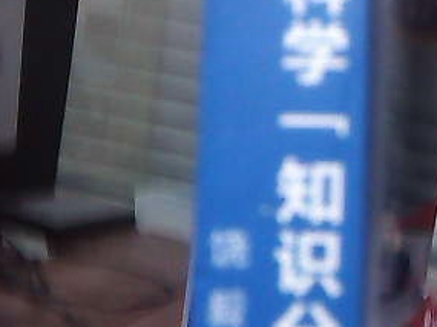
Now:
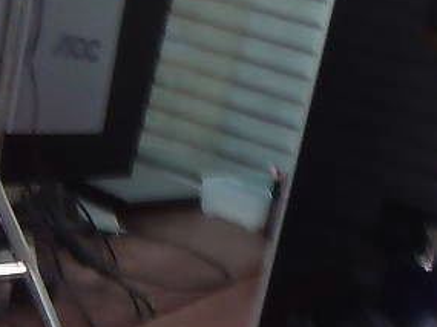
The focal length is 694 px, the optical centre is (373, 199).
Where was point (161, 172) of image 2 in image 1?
[90, 196]
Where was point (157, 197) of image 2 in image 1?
[87, 221]
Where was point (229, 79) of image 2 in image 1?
[151, 92]
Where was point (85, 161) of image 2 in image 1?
out of view
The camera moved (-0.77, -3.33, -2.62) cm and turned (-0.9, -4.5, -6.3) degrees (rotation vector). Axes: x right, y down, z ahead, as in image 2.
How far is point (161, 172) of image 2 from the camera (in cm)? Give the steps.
Same point in image 1: (90, 196)
Lens distortion: small
Corrected for the turn = (90, 196) rotated by (0.9, 4.5, 6.3) degrees = (154, 158)
Disparity in y = 158 - 172 = -14 px
Pixels from centre = 158 - 199 = -41 px
Depth = (focal length * move down - pixels from centre * move ahead) / disparity = (694 * (-3.33) - (-41) * (-2.62)) / (-14) = (-2311.02 - 107.42) / (-14) = -2418.44 / (-14) = 172.7 cm
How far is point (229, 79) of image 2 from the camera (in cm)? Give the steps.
Same point in image 1: (151, 92)
Lens distortion: small
Corrected for the turn = (151, 92) rotated by (0.9, 4.5, 6.3) degrees = (222, 63)
Disparity in y = 63 - 79 = -16 px
Pixels from centre = 63 - 199 = -136 px
Depth = (focal length * move down - pixels from centre * move ahead) / disparity = (694 * (-3.33) - (-136) * (-2.62)) / (-16) = (-2311.02 - 356.32) / (-16) = -2667.34 / (-16) = 166.7 cm
